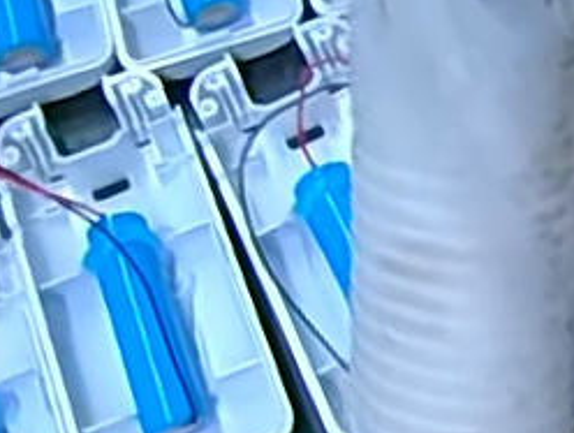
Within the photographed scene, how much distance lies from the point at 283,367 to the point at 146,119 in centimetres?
6.7

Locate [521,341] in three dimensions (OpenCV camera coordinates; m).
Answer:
(0.037, 0.020, 0.208)

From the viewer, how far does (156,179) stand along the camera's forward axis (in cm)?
30.3

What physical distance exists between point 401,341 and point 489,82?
0.047m

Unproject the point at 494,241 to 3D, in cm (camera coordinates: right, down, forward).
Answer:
(3.2, 0.4, 20.0)

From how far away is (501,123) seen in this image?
0.628 feet

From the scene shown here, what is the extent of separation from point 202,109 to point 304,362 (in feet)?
0.208

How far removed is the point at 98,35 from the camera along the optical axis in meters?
0.306

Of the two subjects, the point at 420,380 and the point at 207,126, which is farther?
the point at 207,126

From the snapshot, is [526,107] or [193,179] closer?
[526,107]

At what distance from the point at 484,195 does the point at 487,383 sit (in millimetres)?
32

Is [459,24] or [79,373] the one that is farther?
[79,373]

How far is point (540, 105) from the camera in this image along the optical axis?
192mm

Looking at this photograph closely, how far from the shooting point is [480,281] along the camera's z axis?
0.203 metres

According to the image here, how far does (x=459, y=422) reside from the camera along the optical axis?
0.699 feet

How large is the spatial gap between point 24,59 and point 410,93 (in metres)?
0.143

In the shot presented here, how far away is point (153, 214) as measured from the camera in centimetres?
30.4

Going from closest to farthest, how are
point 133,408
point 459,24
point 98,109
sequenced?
point 459,24, point 133,408, point 98,109

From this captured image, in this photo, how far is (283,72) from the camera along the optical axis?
1.025ft

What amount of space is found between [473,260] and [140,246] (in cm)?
10.3

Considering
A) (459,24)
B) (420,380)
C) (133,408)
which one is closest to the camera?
(459,24)

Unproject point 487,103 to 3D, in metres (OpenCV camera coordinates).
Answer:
(0.029, -0.017, 0.190)

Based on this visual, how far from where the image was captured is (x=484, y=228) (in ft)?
0.654
